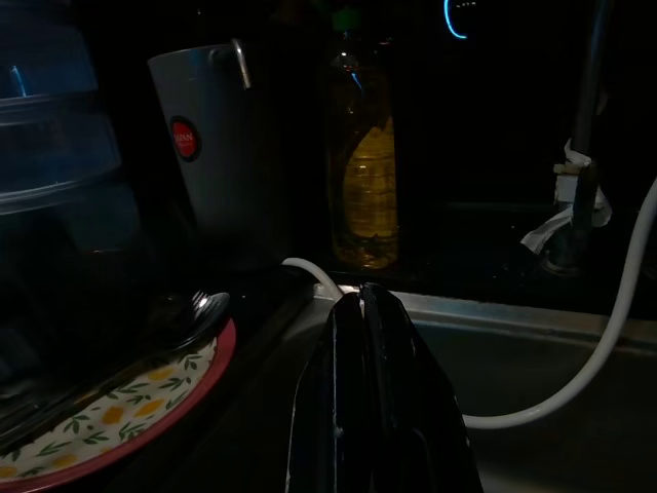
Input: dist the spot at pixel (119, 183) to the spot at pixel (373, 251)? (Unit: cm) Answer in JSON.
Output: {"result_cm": 37.1}
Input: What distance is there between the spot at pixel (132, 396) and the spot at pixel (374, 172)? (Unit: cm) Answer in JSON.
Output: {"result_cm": 30.2}
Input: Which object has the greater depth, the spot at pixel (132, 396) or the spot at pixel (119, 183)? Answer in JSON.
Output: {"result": "spot at pixel (119, 183)"}
